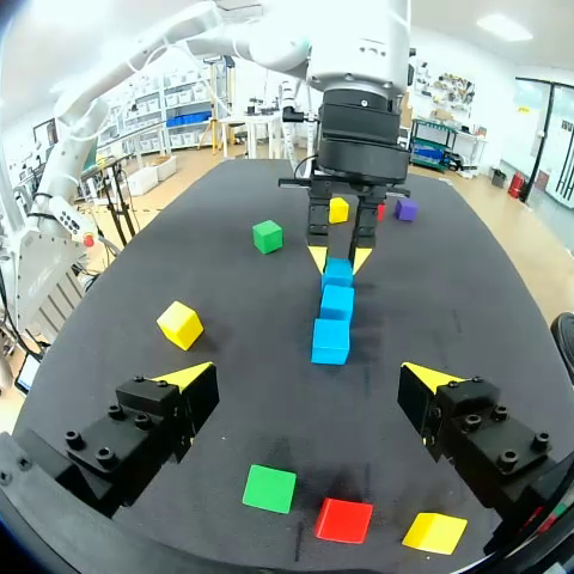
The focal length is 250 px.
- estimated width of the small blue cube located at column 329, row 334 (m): 0.030
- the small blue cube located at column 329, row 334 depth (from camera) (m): 0.211
